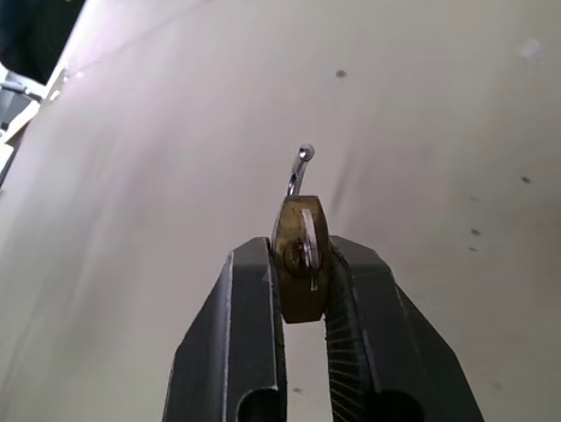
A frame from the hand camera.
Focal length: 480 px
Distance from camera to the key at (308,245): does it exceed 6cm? yep
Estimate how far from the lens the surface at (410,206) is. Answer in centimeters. approx. 13.4cm
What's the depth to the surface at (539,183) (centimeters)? approx. 11.3cm
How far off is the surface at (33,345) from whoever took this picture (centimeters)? approx. 28.4cm
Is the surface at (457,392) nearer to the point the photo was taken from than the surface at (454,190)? yep
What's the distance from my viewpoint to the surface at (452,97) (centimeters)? approx. 13.9cm
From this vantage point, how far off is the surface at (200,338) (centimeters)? approx. 6.8cm
